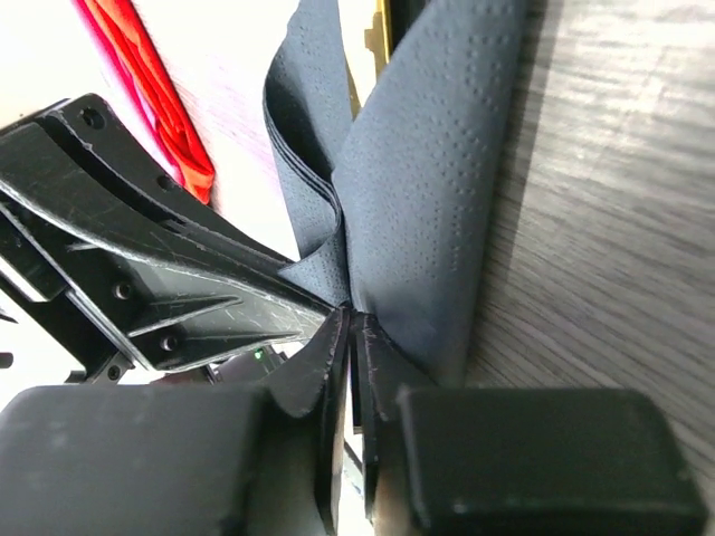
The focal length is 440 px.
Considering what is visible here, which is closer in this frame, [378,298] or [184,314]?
[378,298]

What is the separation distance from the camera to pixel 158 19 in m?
0.229

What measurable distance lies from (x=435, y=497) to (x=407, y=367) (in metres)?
0.060

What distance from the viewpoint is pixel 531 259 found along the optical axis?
7.4cm

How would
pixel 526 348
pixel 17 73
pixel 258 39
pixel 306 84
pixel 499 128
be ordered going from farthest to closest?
pixel 17 73 > pixel 258 39 > pixel 306 84 > pixel 526 348 > pixel 499 128

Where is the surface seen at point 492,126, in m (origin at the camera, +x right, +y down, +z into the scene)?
(0.019, -0.020, 0.063)

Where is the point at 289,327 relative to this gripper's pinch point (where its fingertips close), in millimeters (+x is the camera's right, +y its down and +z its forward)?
(-23, 5, 16)

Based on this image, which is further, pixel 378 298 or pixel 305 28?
pixel 378 298

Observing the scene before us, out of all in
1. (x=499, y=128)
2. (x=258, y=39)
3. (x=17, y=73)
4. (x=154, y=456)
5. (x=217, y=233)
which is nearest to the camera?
(x=154, y=456)

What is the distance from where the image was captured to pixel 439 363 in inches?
4.38

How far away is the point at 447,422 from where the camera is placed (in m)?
0.035

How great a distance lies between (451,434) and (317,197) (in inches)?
4.18

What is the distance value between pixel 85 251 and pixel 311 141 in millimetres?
92

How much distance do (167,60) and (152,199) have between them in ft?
0.493

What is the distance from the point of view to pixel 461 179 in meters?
0.072

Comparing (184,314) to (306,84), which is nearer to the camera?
(306,84)

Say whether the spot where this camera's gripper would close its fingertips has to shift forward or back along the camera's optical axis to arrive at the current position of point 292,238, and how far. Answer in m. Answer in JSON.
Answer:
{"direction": "forward", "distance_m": 0.057}

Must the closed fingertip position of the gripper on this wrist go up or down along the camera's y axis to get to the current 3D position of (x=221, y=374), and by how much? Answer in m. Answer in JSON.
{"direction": "down", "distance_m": 0.109}

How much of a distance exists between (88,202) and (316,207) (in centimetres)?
7.4

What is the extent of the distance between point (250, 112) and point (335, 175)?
3.19 inches

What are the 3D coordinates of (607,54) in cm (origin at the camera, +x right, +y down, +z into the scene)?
(2.8, -2.4, 4.8)

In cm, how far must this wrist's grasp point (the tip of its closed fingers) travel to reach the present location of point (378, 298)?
3.1

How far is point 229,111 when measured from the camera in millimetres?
195

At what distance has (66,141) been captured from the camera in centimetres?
14.6

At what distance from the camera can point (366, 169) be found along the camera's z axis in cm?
9.0

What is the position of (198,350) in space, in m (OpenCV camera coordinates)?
(-0.066, 0.034, 0.178)

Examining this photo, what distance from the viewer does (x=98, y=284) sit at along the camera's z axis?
0.154 m
